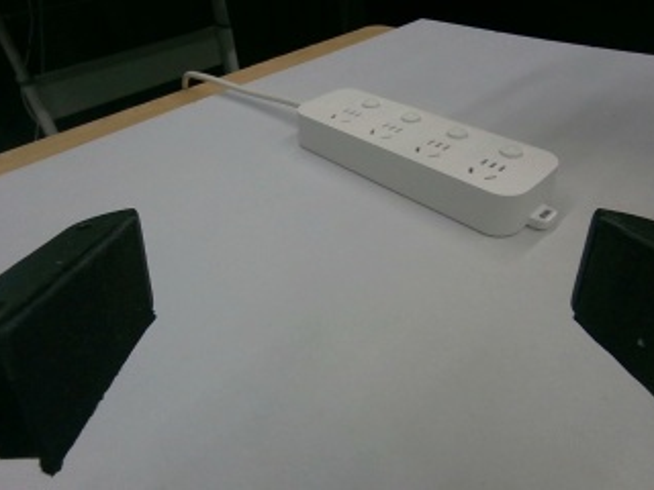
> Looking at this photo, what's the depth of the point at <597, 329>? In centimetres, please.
8.7cm
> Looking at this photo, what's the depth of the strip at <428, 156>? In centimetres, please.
29.9cm
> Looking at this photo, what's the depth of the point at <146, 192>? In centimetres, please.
34.6cm
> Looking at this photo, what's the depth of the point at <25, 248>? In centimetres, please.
30.2cm
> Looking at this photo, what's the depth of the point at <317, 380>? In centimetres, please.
20.8cm
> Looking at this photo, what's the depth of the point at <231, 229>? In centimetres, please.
30.3cm
